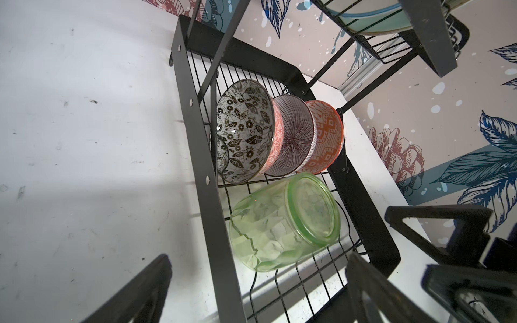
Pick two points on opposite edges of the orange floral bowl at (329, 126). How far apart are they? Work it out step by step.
Physical size ≈ 10.3 cm
Edge pixels: (319, 172), (326, 103)
Size in the image = √((326 − 319)² + (172 − 103)²) = 69 px
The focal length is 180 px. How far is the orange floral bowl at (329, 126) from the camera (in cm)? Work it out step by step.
Depth = focal length × physical size / size in the image = 180 × 10.3 / 69 = 26.9 cm
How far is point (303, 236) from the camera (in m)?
0.142
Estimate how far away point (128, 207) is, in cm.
18.3
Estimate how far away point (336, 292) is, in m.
0.245
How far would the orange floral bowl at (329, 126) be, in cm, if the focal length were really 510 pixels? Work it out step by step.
Depth = focal length × physical size / size in the image = 510 × 10.3 / 69 = 76.1 cm
